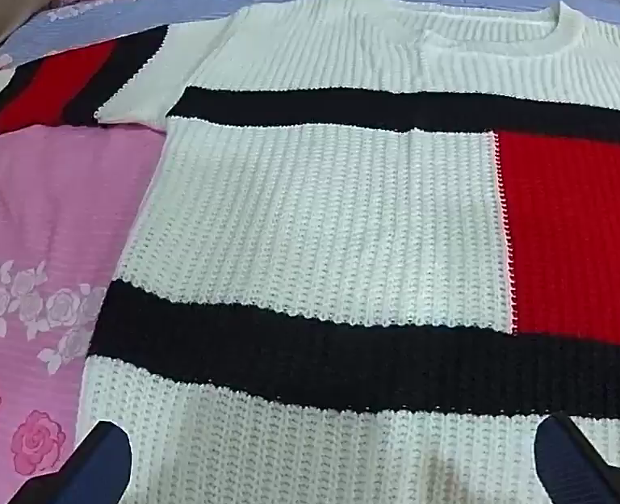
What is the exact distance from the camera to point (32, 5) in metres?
0.554

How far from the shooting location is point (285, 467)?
205 millimetres

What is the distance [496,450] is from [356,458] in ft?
0.208

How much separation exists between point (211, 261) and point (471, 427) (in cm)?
16.1

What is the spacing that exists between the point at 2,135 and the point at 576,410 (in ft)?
1.667

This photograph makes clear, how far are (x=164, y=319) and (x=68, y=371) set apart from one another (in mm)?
68

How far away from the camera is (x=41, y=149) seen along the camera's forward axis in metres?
0.378

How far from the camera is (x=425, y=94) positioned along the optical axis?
349 millimetres

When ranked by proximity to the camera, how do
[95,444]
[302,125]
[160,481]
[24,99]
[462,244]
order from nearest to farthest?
[95,444]
[160,481]
[462,244]
[302,125]
[24,99]

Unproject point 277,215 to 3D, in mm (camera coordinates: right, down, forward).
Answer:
(-19, -21, 282)

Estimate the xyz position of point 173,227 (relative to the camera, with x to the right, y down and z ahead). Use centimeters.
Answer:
(-8.0, -1.5, 28.3)

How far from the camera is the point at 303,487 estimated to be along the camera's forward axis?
0.199 metres

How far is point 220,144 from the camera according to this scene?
32.8 cm

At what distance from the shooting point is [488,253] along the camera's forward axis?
0.260 metres

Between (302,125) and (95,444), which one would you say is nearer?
(95,444)

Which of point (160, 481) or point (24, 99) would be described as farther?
point (24, 99)

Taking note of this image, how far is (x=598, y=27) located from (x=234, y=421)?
0.478m

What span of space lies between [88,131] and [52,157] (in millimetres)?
37

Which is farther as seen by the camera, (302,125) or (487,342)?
(302,125)

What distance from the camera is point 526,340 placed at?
0.228 metres

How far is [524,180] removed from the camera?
0.952ft

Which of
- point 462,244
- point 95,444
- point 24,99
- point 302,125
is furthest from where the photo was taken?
point 24,99

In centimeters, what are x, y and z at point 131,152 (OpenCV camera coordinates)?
(-13.5, -7.6, 35.5)
